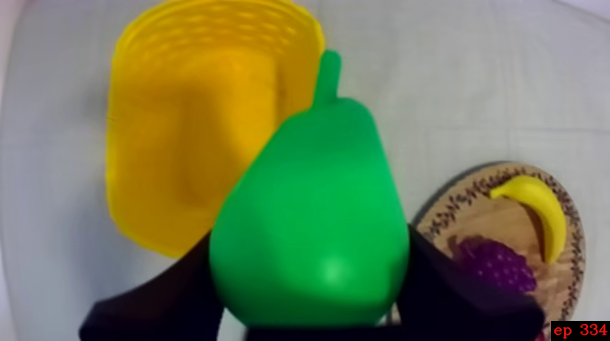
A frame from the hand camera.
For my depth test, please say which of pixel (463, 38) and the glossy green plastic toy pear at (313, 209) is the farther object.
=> Pixel (463, 38)
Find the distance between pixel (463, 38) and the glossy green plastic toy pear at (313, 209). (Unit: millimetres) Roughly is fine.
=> 426 millimeters
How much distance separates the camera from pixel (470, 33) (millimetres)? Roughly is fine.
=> 413 millimeters
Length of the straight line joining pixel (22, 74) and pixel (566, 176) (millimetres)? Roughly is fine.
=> 814 millimeters
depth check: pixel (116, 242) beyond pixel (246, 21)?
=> Yes
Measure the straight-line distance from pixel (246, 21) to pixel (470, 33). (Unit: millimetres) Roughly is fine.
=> 302 millimeters
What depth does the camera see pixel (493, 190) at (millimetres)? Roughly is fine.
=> 383 millimeters
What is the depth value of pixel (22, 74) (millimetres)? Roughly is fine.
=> 372 millimeters
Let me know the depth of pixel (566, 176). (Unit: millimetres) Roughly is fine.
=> 411 millimeters
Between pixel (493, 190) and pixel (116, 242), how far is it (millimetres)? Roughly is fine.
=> 464 millimeters
